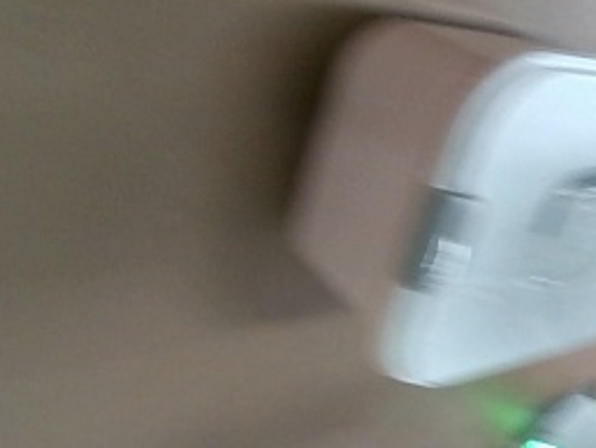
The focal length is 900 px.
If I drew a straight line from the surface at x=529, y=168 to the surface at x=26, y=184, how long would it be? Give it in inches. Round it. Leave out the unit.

12

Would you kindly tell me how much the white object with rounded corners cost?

Sorry, the photo can't show its price.

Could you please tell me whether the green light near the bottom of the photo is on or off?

It appears to be on.

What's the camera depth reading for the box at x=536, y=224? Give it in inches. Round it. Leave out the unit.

23

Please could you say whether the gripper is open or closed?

I can't tell; no gripper is clearly visible.

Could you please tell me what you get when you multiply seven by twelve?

Seven multiplied by twelve is eighty-four.

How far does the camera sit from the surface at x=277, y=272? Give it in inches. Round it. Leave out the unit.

28

